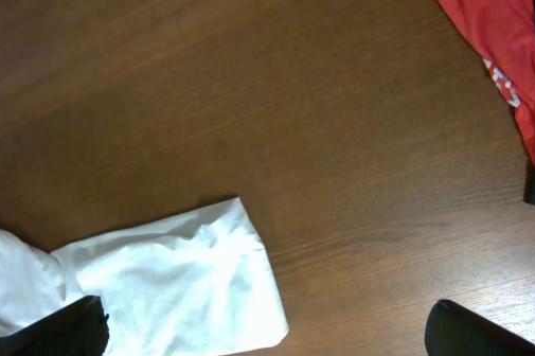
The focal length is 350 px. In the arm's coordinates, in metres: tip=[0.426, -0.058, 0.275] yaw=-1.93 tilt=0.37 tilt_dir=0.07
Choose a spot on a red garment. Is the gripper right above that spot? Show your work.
Red garment: at (494, 22)
Going straight down, the gripper lands at: (308, 196)
Error right in the picture ~ 0.170 m
Error up in the picture ~ 0.168 m
Picture right, in the arm's axes = (cos(yaw), sin(yaw)) = (cos(-1.93), sin(-1.93)) = (-0.352, -0.936)
Picture up, in the arm's axes = (-sin(yaw), cos(yaw)) = (0.936, -0.352)
Move = error right * picture right + error up * picture up = 0.170 * (-0.352, -0.936) + 0.168 * (0.936, -0.352) = (0.097, -0.218) m
Goal = tip + move = (0.426, -0.058) + (0.097, -0.218) = (0.523, -0.276) m
Length of the move = sqrt(0.097**2 + (-0.218)**2) = 0.239 m
Lined up (within 0.02 m)? 0.239 >= 0.02, so no
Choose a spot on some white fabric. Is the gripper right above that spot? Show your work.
White fabric: at (178, 274)
Going straight down, the gripper lands at: (308, 196)
Error right in the picture ~ -0.152 m
Error up in the picture ~ -0.098 m
Picture right, in the arm's axes = (cos(yaw), sin(yaw)) = (cos(-1.93), sin(-1.93)) = (-0.352, -0.936)
Picture up, in the arm's axes = (-sin(yaw), cos(yaw)) = (0.936, -0.352)
Move = error right * picture right + error up * picture up = -0.152 * (-0.352, -0.936) + (-0.098) * (0.936, -0.352) = (-0.038, 0.177) m
Goal = tip + move = (0.426, -0.058) + (-0.038, 0.177) = (0.388, 0.119) m
Length of the move = sqrt((-0.038)**2 + 0.177**2) = 0.181 m
Lined up (within 0.02 m)? 0.181 >= 0.02, so no
